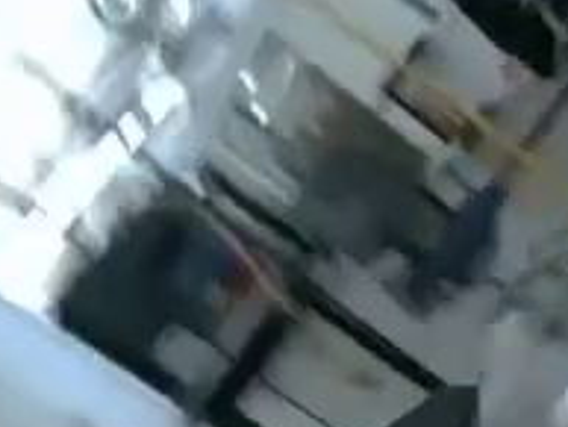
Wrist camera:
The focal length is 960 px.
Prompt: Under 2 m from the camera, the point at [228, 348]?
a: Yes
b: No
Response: b: No

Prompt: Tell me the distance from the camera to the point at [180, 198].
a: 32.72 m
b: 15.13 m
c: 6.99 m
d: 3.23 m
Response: d: 3.23 m

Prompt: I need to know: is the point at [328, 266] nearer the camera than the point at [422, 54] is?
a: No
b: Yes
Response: b: Yes

